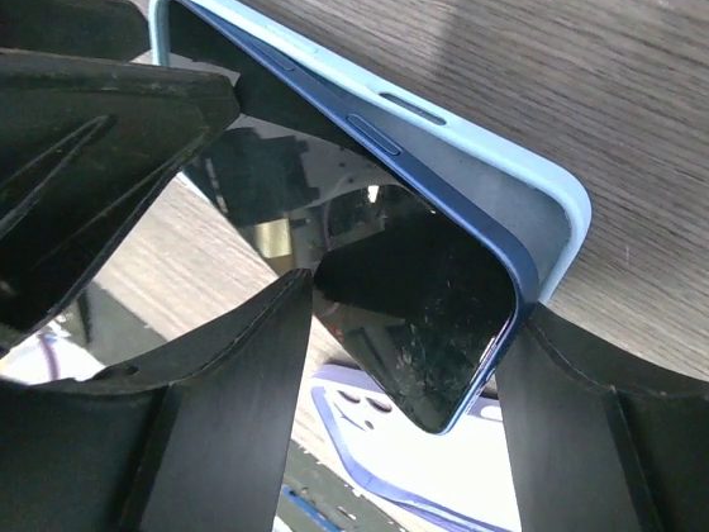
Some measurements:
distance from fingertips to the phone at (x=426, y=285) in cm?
2.4 centimeters
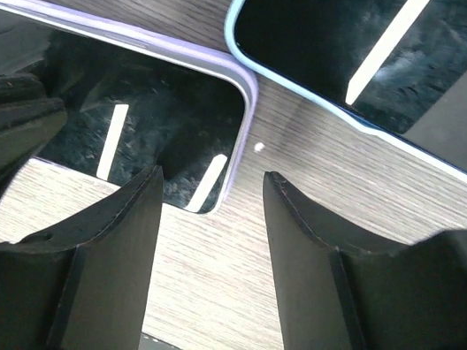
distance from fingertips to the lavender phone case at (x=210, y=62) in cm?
5.1 centimeters
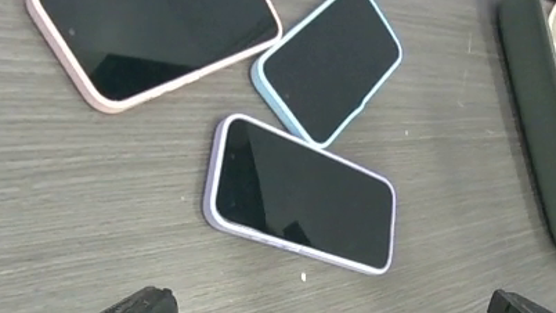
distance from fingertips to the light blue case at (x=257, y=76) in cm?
24.7 centimeters
